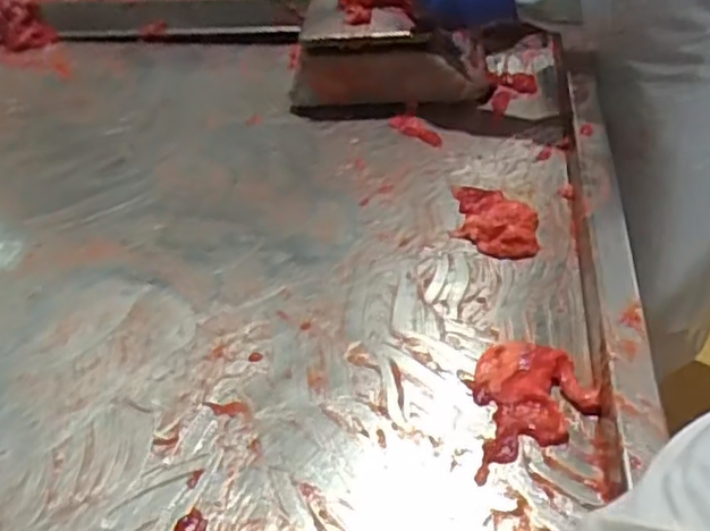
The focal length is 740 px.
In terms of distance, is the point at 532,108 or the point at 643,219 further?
the point at 643,219

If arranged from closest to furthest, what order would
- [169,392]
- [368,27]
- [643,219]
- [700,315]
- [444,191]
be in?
[169,392], [444,191], [368,27], [643,219], [700,315]

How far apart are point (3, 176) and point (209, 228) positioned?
1.205ft

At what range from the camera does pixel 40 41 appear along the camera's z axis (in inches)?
50.90

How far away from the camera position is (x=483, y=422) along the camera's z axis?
0.644 metres

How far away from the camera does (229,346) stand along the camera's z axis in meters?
0.755

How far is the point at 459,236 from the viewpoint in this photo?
0.831 m

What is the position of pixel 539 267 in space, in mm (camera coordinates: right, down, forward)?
(198, 2, 792)

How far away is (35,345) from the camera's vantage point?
76.4 cm

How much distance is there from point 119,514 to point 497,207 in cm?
49.7

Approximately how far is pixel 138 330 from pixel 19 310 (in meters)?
0.134

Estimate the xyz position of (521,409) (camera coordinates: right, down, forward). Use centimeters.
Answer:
(14.5, 12.5, 64.5)

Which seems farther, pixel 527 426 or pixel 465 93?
pixel 465 93

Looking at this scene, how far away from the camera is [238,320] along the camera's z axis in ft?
2.561

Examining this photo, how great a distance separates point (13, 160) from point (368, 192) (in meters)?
0.515

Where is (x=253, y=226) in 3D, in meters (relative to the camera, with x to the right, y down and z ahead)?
(-0.123, -0.048, 0.900)

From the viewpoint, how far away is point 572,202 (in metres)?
0.852

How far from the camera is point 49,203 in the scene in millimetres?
1060

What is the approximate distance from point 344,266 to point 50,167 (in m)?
0.476

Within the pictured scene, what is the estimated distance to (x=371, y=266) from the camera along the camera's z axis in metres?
0.814

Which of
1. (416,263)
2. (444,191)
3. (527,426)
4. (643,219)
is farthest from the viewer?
(643,219)

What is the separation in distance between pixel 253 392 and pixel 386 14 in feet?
1.839
